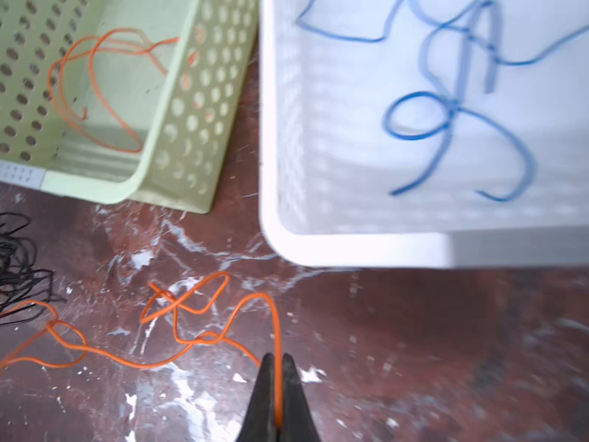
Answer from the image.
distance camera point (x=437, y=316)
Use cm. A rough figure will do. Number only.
16
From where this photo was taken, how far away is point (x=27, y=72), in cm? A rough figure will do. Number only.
21
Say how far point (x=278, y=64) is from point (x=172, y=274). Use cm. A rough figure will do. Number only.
16
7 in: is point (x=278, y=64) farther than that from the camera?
nope
